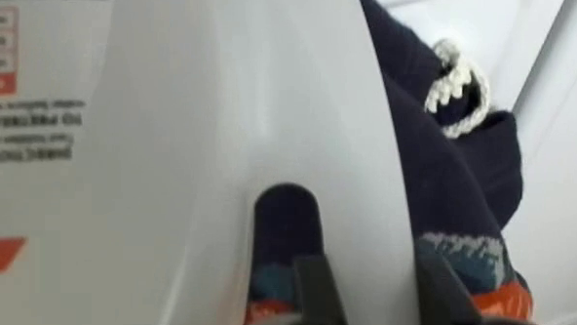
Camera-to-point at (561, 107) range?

56.4 cm

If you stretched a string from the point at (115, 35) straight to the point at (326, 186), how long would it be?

6.0 cm

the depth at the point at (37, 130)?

15.5 cm

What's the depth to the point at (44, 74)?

15.9 cm

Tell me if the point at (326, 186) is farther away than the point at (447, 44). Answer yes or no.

no

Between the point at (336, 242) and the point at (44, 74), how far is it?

7.7 cm

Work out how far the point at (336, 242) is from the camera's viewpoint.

16.6 cm

